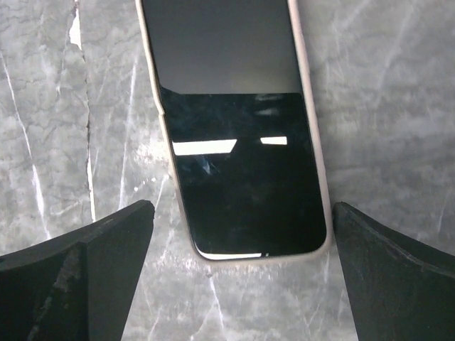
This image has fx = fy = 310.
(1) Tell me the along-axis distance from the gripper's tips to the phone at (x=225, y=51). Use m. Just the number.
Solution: 0.054
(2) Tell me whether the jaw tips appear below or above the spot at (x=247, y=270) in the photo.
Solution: Above.
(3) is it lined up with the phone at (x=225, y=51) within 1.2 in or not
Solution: No.
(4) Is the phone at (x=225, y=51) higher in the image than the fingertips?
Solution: Yes.
